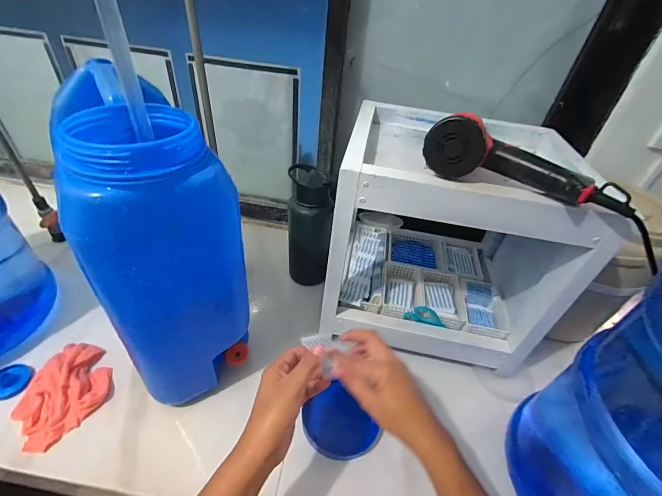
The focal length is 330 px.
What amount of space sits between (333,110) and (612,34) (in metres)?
0.48

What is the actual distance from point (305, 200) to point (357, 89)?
268 mm

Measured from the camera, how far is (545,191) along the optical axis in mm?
381

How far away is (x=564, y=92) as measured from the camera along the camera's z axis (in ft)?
2.04

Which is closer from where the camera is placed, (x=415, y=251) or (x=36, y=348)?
(x=36, y=348)

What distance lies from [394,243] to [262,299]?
33.7 centimetres

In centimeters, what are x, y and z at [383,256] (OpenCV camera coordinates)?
(11.0, 1.8, 69.5)

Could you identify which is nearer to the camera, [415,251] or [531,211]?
[531,211]

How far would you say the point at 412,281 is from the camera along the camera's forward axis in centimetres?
67.9

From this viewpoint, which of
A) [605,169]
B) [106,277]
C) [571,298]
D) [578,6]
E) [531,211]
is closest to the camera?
[106,277]

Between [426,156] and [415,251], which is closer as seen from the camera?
[426,156]

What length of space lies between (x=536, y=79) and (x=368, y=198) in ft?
1.57

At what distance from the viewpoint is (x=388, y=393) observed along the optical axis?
1.157 ft

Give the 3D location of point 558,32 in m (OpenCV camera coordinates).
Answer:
(0.400, -0.379, 0.579)

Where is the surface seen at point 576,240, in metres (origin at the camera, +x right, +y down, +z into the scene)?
(0.306, -0.009, 0.413)

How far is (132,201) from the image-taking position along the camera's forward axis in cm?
30.6

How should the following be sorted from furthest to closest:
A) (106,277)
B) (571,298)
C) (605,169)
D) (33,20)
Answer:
(33,20) > (605,169) > (571,298) > (106,277)

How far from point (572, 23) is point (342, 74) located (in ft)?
1.33

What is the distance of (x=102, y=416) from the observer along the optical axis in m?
0.49

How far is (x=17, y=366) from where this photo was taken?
1.726 ft

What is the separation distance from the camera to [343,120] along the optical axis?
715mm

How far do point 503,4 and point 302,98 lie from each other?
39.3 centimetres

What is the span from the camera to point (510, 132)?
59.4 centimetres
